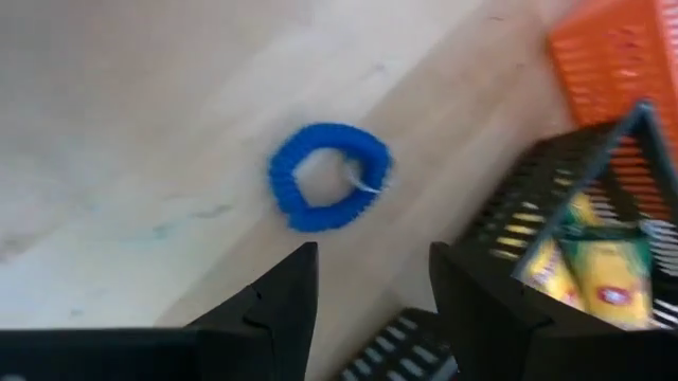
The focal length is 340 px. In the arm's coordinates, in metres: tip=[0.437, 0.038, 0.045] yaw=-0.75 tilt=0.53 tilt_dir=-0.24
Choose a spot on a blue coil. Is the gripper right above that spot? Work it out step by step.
Blue coil: at (337, 137)
Going straight down, the gripper lands at: (323, 231)
Offset right in the image ~ 0.006 m
Offset up in the image ~ 0.039 m
Image right, in the arm's axes = (cos(yaw), sin(yaw)) = (cos(-0.75), sin(-0.75)) = (0.732, -0.682)
Image up, in the arm's axes = (-sin(yaw), cos(yaw)) = (0.682, 0.732)
Move = offset right * image right + offset up * image up = 0.006 * (0.732, -0.682) + 0.039 * (0.682, 0.732) = (0.031, 0.024) m
Goal = tip + move = (0.437, 0.038) + (0.031, 0.024) = (0.468, 0.062) m
Distance to move = sqrt(0.031**2 + 0.024**2) = 0.039 m
Lined up (within 0.02 m)? 0.039 >= 0.02, so no
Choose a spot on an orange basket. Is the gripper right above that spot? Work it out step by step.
Orange basket: at (612, 42)
Going straight down, the gripper lands at: (323, 231)
Offset right in the image ~ 0.133 m
Offset up in the image ~ 0.084 m
Image right, in the arm's axes = (cos(yaw), sin(yaw)) = (cos(-0.75), sin(-0.75)) = (0.732, -0.682)
Image up, in the arm's axes = (-sin(yaw), cos(yaw)) = (0.682, 0.732)
Move = offset right * image right + offset up * image up = 0.133 * (0.732, -0.682) + 0.084 * (0.682, 0.732) = (0.155, -0.029) m
Goal = tip + move = (0.437, 0.038) + (0.155, -0.029) = (0.592, 0.009) m
Distance to move = sqrt(0.155**2 + (-0.029)**2) = 0.158 m
Lined up (within 0.02 m)? 0.158 >= 0.02, so no
